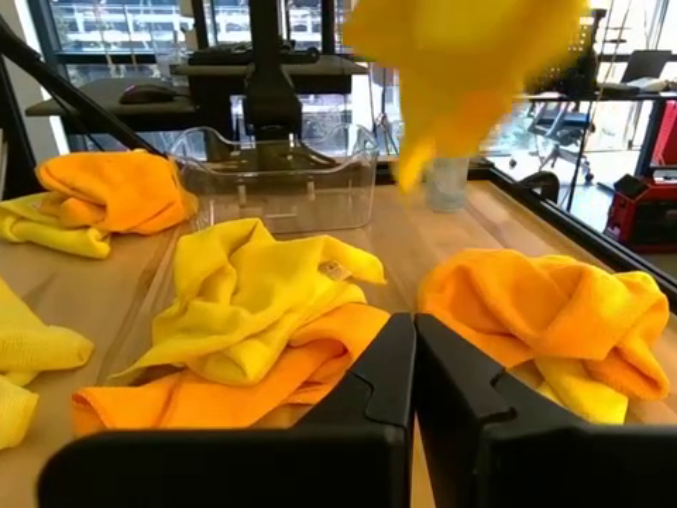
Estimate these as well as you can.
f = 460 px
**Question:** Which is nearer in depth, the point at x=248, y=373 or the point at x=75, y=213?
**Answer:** The point at x=248, y=373

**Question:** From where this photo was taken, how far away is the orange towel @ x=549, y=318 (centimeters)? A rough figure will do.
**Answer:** Roughly 32 centimetres

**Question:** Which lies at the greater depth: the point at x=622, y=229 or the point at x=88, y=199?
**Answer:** The point at x=622, y=229

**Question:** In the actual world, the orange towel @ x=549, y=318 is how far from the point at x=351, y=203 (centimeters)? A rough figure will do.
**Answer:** Roughly 31 centimetres

